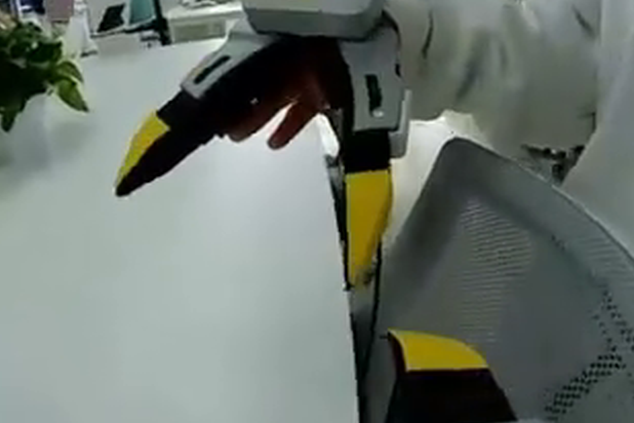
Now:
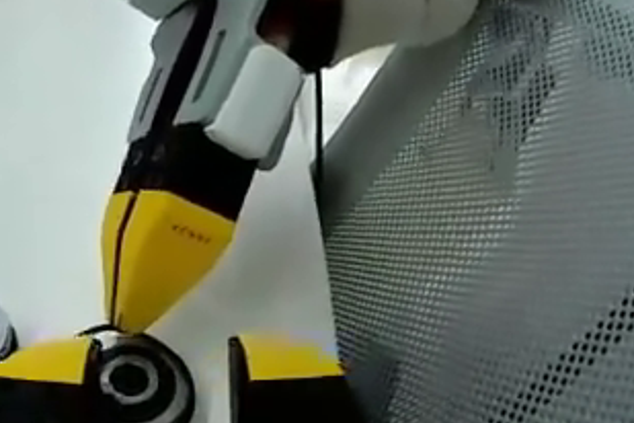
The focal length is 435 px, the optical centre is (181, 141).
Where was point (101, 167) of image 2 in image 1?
[206, 341]
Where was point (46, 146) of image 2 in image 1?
[165, 327]
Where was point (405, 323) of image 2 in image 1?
out of view
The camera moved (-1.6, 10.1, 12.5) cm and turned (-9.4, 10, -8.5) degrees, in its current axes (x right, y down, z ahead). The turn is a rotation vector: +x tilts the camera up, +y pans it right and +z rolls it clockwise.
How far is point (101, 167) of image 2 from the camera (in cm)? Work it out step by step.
In image 1: (206, 341)
Lens distortion: too large to triangulate
Estimated depth ~ 26.5 cm
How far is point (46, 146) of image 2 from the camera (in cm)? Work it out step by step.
In image 1: (165, 327)
Lens distortion: too large to triangulate
Estimated depth ~ 28.1 cm
